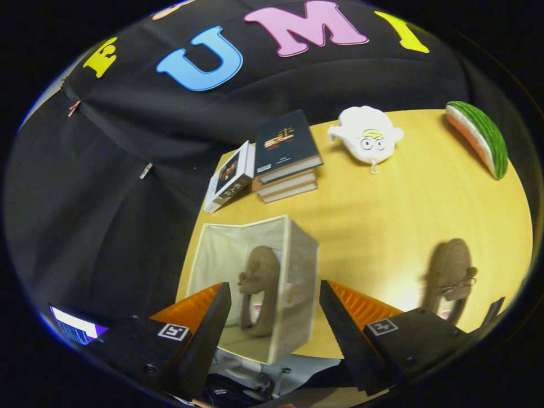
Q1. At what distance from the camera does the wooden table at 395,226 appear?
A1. 12.7 inches.

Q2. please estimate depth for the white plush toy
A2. 14.7 inches.

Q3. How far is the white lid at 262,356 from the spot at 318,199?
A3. White lid not visible.

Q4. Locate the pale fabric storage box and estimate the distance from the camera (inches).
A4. 298,272, 10.3 inches

